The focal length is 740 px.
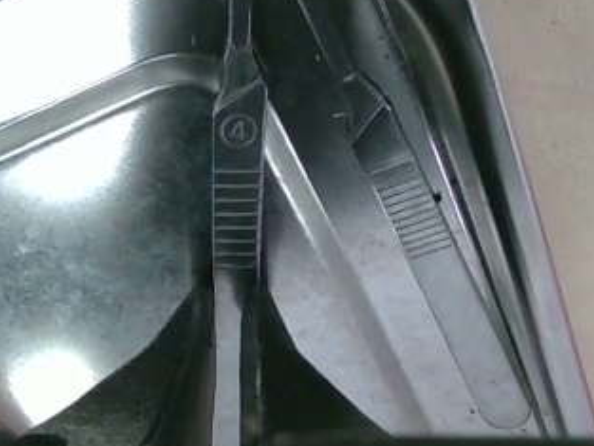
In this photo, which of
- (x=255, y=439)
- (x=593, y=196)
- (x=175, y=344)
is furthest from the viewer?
(x=593, y=196)

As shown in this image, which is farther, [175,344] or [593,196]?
[593,196]

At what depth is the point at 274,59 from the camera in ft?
0.402

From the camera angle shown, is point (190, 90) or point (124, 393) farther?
point (190, 90)

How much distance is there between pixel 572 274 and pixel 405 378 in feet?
0.143

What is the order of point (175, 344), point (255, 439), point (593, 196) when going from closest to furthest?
point (255, 439)
point (175, 344)
point (593, 196)

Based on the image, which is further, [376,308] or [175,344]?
[376,308]

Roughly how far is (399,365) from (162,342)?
0.072 meters

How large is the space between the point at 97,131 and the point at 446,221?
6.8cm

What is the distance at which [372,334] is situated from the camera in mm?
161

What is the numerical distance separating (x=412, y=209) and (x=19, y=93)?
7.4cm

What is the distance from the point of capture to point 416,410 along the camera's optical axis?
17.6 cm

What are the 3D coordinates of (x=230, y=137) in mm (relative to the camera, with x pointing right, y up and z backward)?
(-12, 15, -128)

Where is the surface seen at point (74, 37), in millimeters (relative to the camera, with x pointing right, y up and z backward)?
(-36, 30, -117)

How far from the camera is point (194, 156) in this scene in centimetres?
13.2

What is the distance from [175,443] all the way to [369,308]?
83mm

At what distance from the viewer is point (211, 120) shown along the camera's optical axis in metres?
0.127

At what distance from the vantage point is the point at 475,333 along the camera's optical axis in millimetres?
162

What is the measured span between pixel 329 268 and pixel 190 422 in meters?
0.061

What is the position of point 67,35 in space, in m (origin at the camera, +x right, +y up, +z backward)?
(-0.037, 0.030, -0.117)

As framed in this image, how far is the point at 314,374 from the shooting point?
99 millimetres

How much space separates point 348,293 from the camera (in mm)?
153

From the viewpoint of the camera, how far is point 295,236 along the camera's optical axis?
144mm
